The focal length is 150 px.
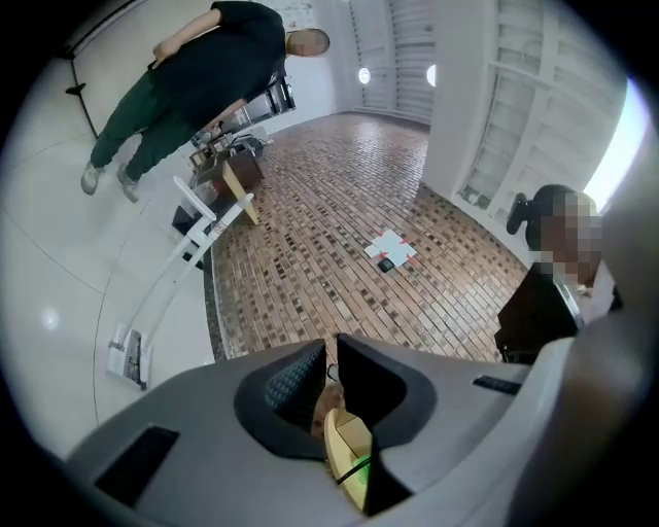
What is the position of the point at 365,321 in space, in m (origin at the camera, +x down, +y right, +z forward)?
(0.355, 0.198, 0.853)

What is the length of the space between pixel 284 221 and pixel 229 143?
3035mm

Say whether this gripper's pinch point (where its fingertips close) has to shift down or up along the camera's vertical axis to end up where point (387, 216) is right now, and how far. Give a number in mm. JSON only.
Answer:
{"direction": "up", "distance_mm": 427}

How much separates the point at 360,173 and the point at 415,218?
0.914 metres

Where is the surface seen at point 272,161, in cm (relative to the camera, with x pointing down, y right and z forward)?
(-179.9, -105.5, 242.3)

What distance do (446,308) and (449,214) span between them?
2.847 ft

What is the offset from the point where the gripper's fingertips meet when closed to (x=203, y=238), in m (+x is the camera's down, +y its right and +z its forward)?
(-0.103, -0.288, 0.174)

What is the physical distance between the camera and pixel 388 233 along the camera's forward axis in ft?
3.780

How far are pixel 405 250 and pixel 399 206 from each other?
49.6 cm

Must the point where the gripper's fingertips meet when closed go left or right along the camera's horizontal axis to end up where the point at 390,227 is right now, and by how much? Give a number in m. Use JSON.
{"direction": "right", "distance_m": 0.469}

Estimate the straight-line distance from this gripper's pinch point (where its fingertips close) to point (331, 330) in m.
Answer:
0.829

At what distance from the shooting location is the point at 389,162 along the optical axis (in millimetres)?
1761

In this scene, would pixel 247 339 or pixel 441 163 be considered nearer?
pixel 247 339

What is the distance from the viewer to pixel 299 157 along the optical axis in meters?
2.265

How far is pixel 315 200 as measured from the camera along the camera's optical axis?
1.528 metres

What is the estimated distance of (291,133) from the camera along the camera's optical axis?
3447mm

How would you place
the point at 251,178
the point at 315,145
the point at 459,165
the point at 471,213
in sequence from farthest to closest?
1. the point at 315,145
2. the point at 251,178
3. the point at 471,213
4. the point at 459,165

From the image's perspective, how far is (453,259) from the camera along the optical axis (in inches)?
37.20

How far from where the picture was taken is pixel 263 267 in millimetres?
1183

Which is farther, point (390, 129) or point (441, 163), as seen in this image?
point (390, 129)

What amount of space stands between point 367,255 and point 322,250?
0.333 metres

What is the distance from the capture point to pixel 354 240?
46.21 inches

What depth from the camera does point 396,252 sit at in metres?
1.050

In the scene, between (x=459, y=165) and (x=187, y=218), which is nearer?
(x=459, y=165)

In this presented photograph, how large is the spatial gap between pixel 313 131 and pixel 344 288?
13.364 ft

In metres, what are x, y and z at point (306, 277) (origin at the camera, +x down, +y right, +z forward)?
(0.118, -0.172, 1.073)

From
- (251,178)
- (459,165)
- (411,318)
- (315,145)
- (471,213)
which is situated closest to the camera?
(411,318)
